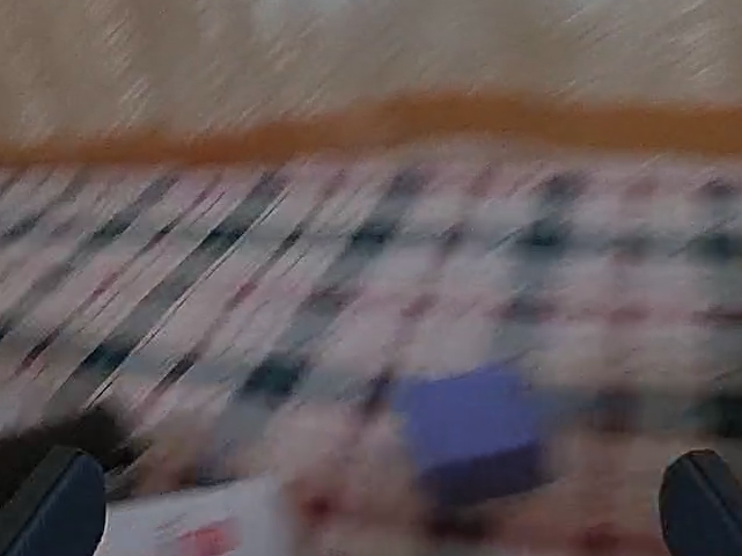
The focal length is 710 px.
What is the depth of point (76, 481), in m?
0.095
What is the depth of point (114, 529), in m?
0.174
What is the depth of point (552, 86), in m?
0.376
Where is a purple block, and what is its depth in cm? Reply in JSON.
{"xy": [471, 425], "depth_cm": 20.3}
